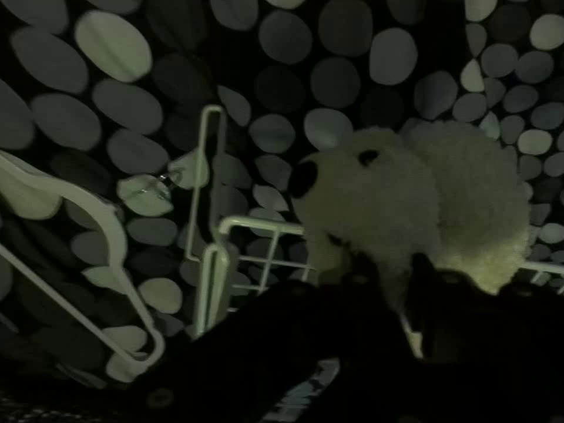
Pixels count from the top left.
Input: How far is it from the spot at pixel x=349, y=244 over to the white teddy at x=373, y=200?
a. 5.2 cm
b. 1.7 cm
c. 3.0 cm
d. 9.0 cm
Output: b.
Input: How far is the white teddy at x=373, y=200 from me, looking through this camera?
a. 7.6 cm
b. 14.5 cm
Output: b.
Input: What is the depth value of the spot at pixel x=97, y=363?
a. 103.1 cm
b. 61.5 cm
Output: b.
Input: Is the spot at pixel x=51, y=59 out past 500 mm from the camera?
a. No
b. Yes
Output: a.
